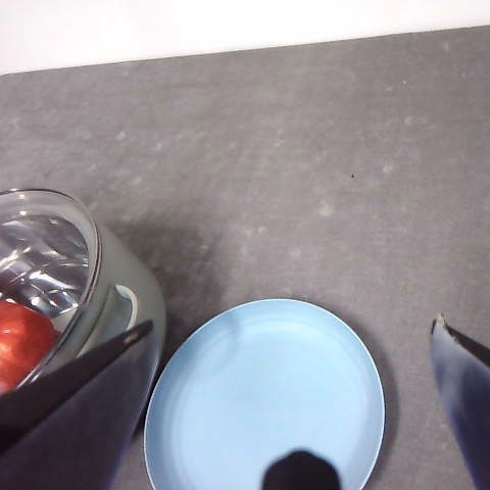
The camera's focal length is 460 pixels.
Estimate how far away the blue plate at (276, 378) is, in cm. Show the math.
Real size: about 14.2 cm
Opposite edges: (264, 300), (264, 471)
Size in pixels = 471 - 300 = 171 px
Distance = focal length * real size / size in pixels = 460 * 14.2 / 171 = 38.2 cm
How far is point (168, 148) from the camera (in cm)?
64.2
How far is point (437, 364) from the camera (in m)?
0.124
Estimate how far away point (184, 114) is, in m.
0.683
